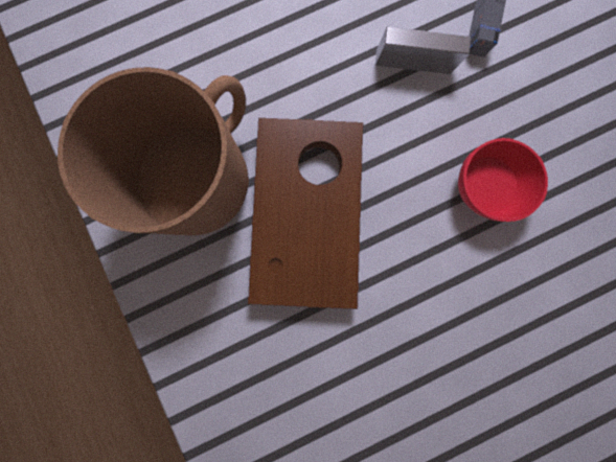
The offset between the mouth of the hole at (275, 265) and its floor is 3 mm.
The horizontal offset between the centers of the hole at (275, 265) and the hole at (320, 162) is 90 mm.
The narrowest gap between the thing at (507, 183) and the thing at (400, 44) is 70 mm.
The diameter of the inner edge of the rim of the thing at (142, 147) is 90 mm.
